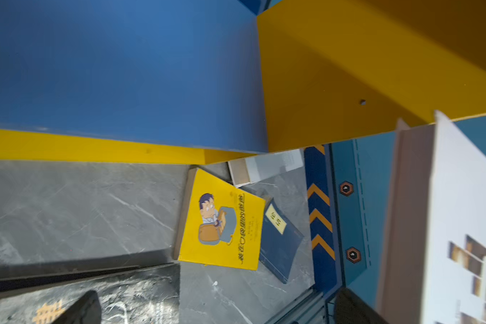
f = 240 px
### If the white book at (468, 281) were shoved sideways into the yellow cartoon book at (221, 218), which side of the white book at (468, 281) would take the hit, left or right, as the camera sees it?
left

### Which half of the frame is the better place to drop a tool that must not touch the white book at (468, 281), left or right?
left

### Would the white book at (468, 281) need a longer hook than the yellow cartoon book at (221, 218) to pull it in to the camera?
no

